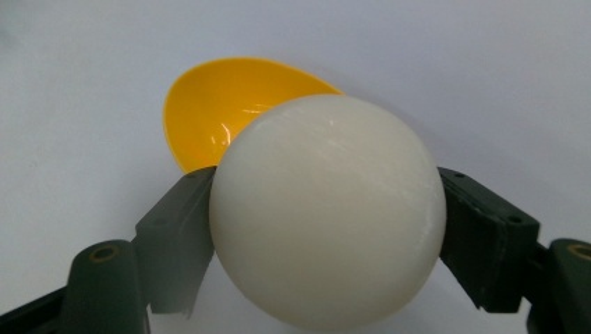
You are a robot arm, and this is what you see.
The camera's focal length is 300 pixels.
Question: Guess how far pixel x=453, y=191 is from the lens.
Answer: around 0.083 m

Question: Distance of the white ball at x=328, y=209 from the lens?
Answer: around 0.074 m

Question: How far back from the lens is pixel x=573, y=248?
Answer: around 0.063 m

Question: More than 0.4 m between the camera and pixel x=39, y=167? Reply YES or NO.
Answer: NO

